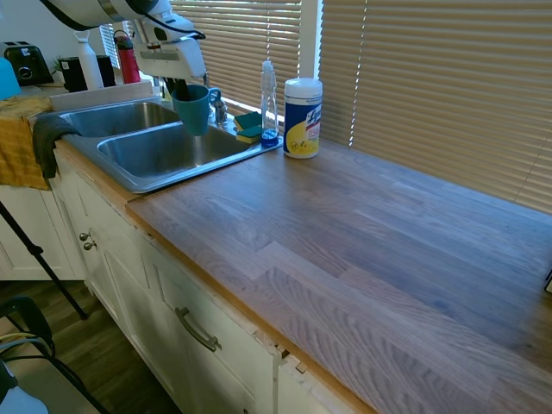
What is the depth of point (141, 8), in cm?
58.1
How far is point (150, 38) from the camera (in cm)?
67.2
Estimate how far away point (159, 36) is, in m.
0.660
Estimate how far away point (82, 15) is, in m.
0.582
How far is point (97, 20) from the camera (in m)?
0.593
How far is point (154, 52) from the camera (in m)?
0.729
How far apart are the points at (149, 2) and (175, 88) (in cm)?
20.1
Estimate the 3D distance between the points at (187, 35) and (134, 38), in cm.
17.3
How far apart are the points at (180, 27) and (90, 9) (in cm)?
15.3
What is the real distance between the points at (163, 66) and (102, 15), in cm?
16.5
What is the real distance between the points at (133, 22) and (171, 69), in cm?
10.6
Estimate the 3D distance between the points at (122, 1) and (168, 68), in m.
0.175
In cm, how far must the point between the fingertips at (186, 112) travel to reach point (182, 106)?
2.5
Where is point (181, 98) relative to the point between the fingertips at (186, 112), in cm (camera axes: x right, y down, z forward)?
-0.1, -2.1, -3.9
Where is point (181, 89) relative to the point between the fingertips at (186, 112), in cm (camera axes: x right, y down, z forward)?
0.1, -3.9, -5.0
